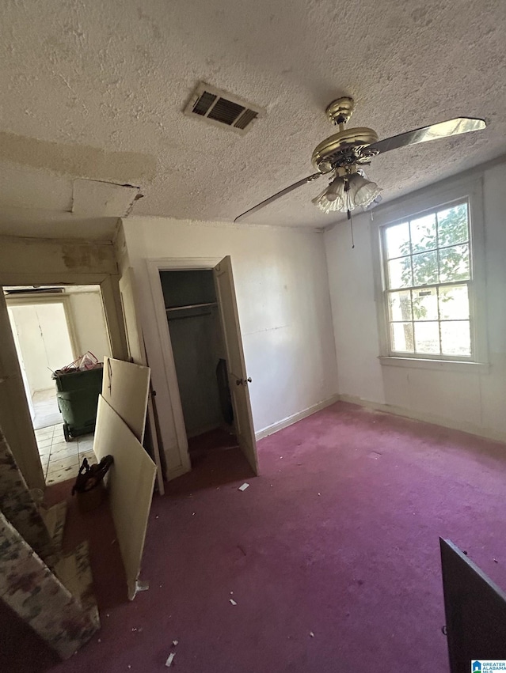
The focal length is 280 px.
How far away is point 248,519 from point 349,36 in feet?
9.09

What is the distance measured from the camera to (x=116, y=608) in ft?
5.05

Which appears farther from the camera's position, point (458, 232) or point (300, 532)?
point (458, 232)

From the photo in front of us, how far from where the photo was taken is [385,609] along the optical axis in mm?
1380

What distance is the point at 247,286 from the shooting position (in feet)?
10.6

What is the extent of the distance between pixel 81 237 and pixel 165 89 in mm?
2188

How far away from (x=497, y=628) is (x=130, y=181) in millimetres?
2529

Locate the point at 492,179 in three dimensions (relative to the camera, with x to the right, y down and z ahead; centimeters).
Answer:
(213, -140, 245)

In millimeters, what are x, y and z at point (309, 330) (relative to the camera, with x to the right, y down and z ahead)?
(780, -88, 3819)

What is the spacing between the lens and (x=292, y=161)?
1929 millimetres

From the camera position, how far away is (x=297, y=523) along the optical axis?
1985 mm

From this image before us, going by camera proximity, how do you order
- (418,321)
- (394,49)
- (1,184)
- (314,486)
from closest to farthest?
(394,49)
(1,184)
(314,486)
(418,321)

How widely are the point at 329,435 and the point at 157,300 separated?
242 cm

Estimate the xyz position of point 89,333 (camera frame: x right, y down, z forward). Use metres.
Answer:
(-3.54, -0.07, 5.93)

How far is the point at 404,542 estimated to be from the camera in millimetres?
1738

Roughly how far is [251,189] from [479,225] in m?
2.16

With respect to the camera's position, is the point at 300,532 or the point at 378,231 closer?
the point at 300,532

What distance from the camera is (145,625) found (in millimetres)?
1436

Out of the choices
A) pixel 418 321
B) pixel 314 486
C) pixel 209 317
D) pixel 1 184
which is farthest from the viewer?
pixel 209 317

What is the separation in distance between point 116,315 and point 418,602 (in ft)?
10.9

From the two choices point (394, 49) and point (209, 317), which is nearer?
point (394, 49)

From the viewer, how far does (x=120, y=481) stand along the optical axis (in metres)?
2.22

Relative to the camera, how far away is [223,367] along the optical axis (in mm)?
3622
